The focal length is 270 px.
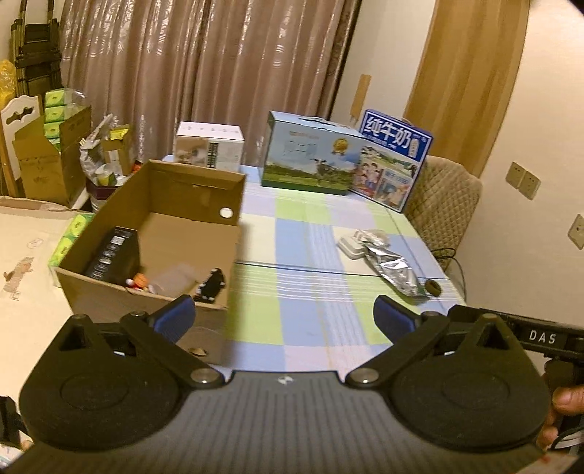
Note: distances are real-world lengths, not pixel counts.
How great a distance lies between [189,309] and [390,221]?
764mm

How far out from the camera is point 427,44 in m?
0.651

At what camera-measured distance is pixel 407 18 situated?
71.9cm

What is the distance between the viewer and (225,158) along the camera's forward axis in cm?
69.5

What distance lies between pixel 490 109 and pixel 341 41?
0.934 metres

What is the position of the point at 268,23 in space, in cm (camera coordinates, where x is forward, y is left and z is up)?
(123.6, 9.5, 119.7)

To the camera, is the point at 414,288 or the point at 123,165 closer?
the point at 414,288

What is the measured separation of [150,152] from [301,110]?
100.6 cm

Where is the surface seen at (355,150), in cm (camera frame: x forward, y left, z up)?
(75.7, -20.5, 23.7)

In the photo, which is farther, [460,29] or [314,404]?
[460,29]

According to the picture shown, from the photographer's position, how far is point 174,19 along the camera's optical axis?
1.108 metres

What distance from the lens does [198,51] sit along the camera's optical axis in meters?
1.231

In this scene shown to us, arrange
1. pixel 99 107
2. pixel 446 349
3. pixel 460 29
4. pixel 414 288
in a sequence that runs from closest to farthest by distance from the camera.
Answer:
1. pixel 446 349
2. pixel 414 288
3. pixel 460 29
4. pixel 99 107

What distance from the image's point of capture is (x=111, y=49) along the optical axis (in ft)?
3.666

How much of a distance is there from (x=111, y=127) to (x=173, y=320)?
130.7 centimetres

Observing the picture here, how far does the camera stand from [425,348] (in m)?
0.070

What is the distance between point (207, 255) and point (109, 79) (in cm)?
154.4

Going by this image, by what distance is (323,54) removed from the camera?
1.302 m

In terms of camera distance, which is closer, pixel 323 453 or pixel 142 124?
pixel 323 453

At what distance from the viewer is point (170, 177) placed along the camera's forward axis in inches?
20.15

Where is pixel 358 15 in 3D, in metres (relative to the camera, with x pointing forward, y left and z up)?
(1.168, -0.423, 1.252)

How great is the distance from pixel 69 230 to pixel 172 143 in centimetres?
106.5

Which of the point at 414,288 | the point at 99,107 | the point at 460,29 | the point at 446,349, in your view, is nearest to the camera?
the point at 446,349
